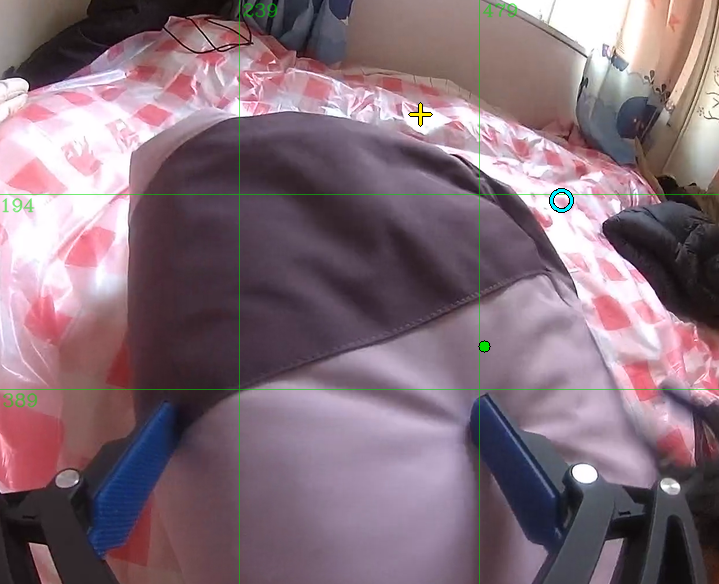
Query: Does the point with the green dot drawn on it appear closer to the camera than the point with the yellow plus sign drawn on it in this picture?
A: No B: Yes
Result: B
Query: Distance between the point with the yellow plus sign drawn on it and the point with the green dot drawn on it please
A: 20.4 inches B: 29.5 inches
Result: B
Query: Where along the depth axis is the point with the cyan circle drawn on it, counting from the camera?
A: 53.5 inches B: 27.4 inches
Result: B
